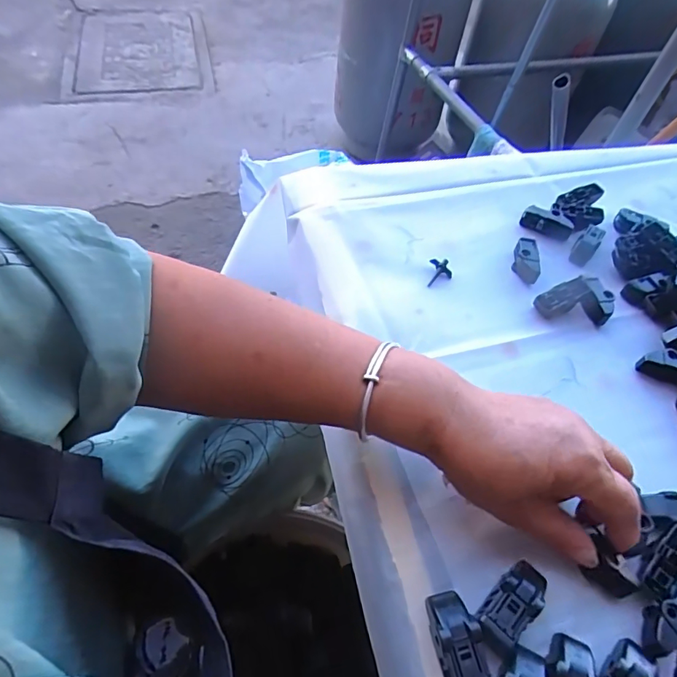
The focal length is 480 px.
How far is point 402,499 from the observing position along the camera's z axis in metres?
0.30

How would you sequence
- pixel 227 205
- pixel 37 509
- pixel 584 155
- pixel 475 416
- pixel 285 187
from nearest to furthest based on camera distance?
1. pixel 37 509
2. pixel 475 416
3. pixel 285 187
4. pixel 584 155
5. pixel 227 205

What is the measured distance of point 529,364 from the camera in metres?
0.37

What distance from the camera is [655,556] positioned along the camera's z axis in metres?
0.28

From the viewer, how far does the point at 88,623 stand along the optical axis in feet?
0.77

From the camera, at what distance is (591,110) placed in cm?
125.9

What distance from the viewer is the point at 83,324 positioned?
0.21 metres

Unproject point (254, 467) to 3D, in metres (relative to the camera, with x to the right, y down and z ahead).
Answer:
(-0.069, 0.106, 0.398)

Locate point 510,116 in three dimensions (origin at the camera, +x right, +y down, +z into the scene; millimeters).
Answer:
(419, -542, 1173)

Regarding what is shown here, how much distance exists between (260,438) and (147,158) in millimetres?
1144

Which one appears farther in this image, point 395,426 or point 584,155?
point 584,155

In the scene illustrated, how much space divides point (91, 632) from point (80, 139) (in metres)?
1.44

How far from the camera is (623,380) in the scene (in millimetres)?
371

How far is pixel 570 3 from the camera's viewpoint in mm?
930

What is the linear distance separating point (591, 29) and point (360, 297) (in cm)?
111.9

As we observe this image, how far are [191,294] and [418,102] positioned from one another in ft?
3.67

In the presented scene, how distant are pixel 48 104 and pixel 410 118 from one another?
1.06m

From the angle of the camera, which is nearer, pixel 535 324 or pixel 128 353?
pixel 128 353

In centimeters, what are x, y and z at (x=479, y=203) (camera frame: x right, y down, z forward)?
(14.0, -13.4, 47.7)

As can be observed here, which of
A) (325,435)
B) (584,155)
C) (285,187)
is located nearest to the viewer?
(325,435)

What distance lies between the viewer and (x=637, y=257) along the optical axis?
0.43 metres

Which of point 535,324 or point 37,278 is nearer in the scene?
point 37,278

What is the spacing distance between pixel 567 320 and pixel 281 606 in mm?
380
